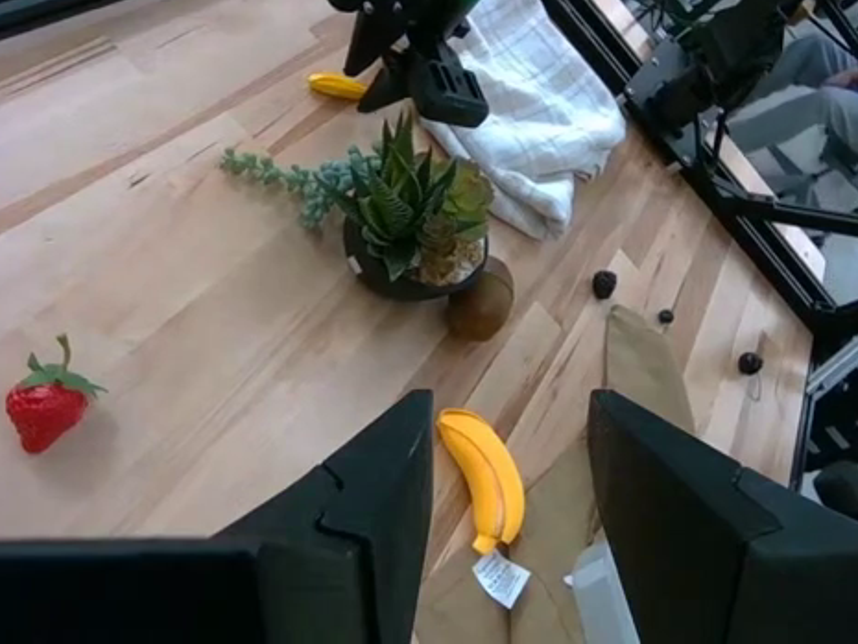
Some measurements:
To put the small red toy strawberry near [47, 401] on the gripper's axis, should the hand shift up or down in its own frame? down
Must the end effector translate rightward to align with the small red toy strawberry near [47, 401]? No.
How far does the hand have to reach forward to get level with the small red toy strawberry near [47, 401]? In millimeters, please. 150
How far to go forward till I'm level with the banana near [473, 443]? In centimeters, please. 25.5
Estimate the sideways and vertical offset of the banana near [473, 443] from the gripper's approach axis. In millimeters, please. left 7; down 163
